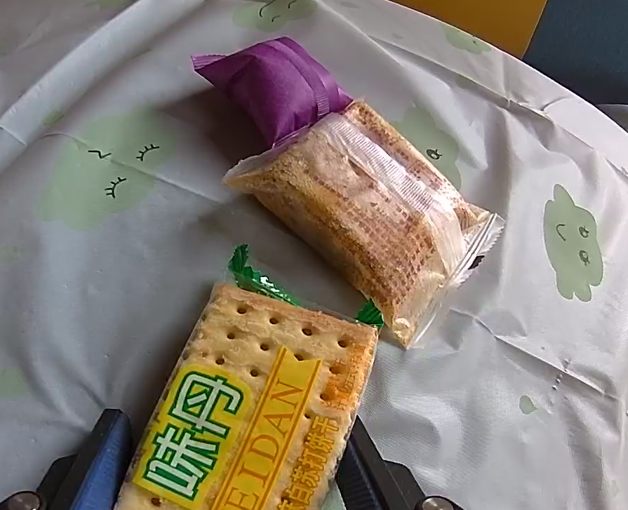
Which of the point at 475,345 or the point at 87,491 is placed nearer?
the point at 87,491

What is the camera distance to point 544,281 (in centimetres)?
16.9

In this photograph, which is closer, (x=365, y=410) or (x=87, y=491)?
(x=87, y=491)

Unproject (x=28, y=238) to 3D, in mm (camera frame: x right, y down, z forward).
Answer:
(-101, -9, 130)

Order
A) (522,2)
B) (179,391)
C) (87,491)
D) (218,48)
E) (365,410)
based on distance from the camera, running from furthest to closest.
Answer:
(522,2) > (218,48) > (365,410) > (179,391) > (87,491)

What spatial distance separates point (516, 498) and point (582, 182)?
18.0 cm

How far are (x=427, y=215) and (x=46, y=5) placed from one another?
30.5 centimetres

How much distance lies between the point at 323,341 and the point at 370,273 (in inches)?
1.31

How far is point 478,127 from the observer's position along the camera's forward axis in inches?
8.51

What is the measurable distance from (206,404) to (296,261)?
63 millimetres

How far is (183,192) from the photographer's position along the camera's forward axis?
0.15m

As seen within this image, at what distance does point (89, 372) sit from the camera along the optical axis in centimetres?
11.0

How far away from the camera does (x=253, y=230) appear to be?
0.492ft

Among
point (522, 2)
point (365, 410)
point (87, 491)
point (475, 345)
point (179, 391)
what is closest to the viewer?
point (87, 491)

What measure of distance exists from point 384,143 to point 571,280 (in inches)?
4.22

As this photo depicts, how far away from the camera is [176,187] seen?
154 mm

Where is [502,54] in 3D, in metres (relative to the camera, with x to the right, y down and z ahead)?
(0.150, -0.155, 0.285)

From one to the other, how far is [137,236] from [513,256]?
150mm

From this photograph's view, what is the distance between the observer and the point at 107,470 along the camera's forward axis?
81 mm

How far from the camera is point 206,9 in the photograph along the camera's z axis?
23.8cm

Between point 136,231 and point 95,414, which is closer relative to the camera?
point 95,414

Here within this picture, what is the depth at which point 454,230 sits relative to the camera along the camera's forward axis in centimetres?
14.9

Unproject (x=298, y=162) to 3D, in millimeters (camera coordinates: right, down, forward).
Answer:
(-4, -31, 142)
